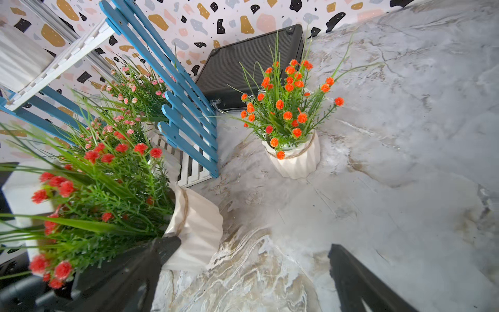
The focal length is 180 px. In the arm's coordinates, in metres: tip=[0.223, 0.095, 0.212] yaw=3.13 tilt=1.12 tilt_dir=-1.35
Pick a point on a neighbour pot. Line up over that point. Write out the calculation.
Neighbour pot: pixel (295, 167)
Spot straight below the gripper: (307, 273)
Error right in the picture ≈ 0.013 m (as if seen from straight overhead; perspective puts the point's pixel left of the landing spot)
Error up in the picture ≈ 0.132 m
Picture right, in the arm's axes = (cos(yaw), sin(yaw)) = (cos(3.13), sin(3.13)) = (-1.000, 0.012)
Picture up, in the arm's axes = (-sin(yaw), cos(yaw)) = (-0.012, -1.000)
Move = error right * picture right + error up * picture up = 0.013 * (-1.000, 0.012) + 0.132 * (-0.012, -1.000) = (-0.015, -0.132) m
Goal = tip + move = (0.223, 0.095) + (-0.015, -0.132) = (0.208, -0.037) m
Length of the move = sqrt((-0.015)^2 + (-0.132)^2) = 0.133 m
Lined up before the move (within 0.02 m)? 0.133 >= 0.02, so no
